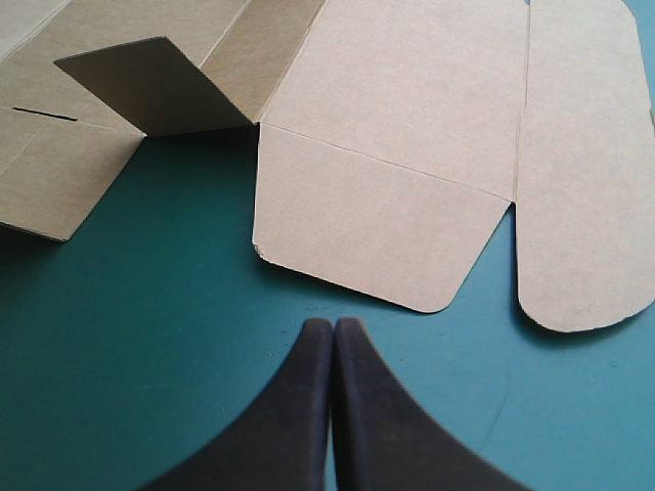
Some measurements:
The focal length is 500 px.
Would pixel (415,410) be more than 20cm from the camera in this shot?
No.
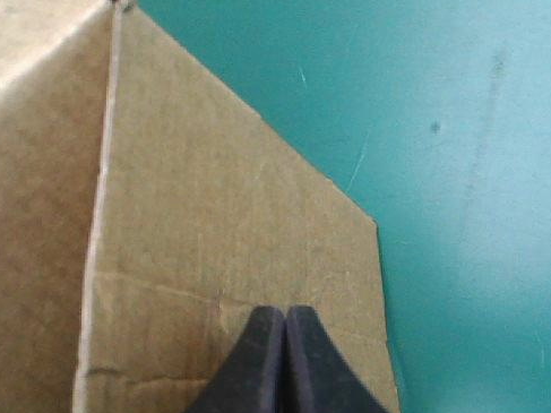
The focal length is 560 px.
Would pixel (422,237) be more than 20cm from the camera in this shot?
Yes.
